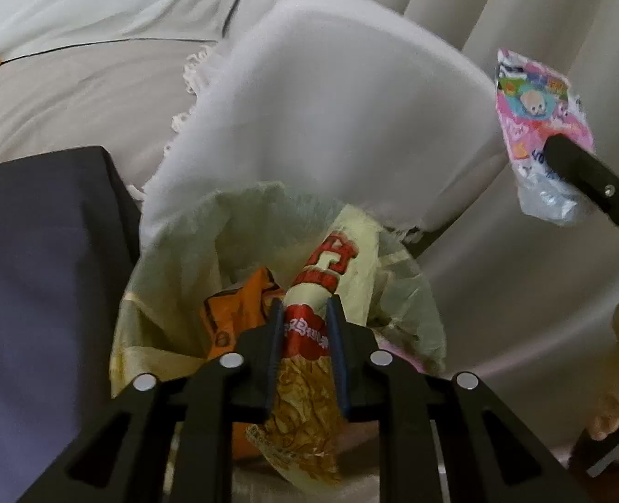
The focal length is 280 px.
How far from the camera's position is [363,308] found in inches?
5.59

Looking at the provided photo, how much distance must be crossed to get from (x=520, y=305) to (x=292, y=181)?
1.024 feet

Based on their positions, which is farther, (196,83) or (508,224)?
(196,83)

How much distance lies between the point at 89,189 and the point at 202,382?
194mm

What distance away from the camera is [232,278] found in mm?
214

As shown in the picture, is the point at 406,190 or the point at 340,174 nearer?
the point at 340,174

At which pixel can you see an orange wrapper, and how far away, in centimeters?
(237,313), 14.8 centimeters

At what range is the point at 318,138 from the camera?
213 mm

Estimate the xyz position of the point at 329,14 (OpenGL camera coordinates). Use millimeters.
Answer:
(14, 154, -136)

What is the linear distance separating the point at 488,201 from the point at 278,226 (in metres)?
0.247

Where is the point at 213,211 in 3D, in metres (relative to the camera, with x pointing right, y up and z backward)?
(-0.066, 0.027, -0.185)

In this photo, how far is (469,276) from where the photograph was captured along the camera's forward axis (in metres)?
0.341

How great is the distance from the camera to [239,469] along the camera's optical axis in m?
0.108

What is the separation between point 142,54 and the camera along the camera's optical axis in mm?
386

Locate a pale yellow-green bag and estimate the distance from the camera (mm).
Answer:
(168, 277), 163 mm

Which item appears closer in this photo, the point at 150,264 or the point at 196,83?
the point at 150,264

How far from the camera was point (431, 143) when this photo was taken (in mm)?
254

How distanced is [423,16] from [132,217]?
0.496 metres

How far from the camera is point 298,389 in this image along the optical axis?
0.099 m
